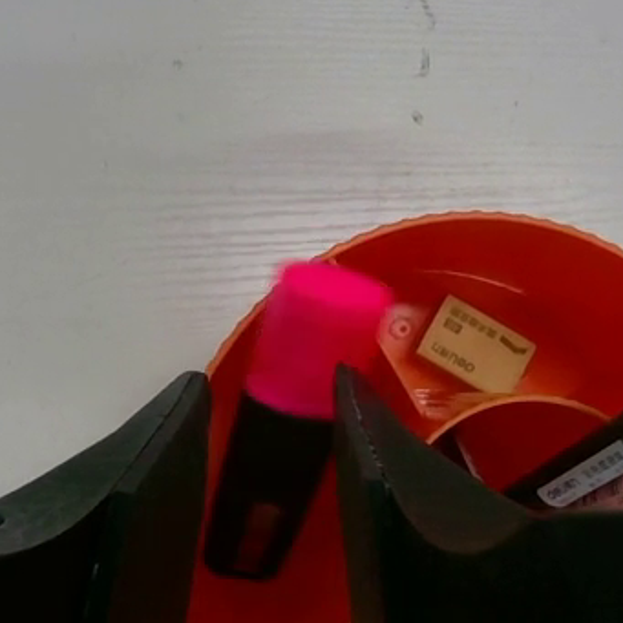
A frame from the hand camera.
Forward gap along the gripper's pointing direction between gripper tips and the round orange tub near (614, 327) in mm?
38mm.
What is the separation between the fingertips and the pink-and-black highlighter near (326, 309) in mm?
20mm.
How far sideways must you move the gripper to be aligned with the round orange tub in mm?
93mm right.
